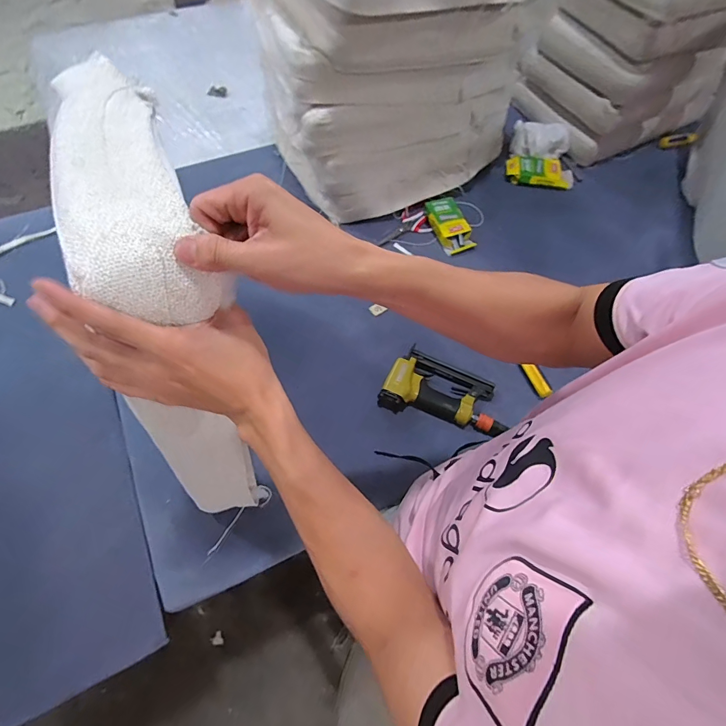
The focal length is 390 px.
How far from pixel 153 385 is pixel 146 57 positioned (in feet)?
5.708

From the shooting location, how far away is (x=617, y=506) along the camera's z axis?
199 millimetres

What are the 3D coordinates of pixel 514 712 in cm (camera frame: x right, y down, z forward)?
(6.6, 15.2, 17.0)

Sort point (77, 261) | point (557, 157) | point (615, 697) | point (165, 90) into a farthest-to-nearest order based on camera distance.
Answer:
1. point (165, 90)
2. point (557, 157)
3. point (77, 261)
4. point (615, 697)

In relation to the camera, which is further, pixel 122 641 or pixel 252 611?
pixel 252 611

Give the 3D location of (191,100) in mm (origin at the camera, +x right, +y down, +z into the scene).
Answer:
(-600, -918, 1369)

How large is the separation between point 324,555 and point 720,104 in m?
1.256

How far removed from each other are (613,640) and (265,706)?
1.330m

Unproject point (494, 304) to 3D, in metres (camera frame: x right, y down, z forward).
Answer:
(0.111, -0.049, 0.330)

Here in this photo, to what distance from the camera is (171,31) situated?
1565 millimetres

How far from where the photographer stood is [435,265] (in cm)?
30.5

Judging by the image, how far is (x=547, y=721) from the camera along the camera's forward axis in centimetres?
16.1

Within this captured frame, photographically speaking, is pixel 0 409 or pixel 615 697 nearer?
pixel 615 697

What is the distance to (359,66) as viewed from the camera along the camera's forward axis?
703 mm

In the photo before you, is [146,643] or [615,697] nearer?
[615,697]

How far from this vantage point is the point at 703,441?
0.185 metres

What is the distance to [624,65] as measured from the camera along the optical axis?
903 mm

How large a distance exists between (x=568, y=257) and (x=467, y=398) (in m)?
0.525

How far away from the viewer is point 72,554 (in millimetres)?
657

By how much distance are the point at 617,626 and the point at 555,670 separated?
1.29 inches

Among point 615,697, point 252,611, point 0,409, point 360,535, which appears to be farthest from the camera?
point 252,611

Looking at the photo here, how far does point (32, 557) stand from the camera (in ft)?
2.085

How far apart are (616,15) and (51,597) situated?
1570mm
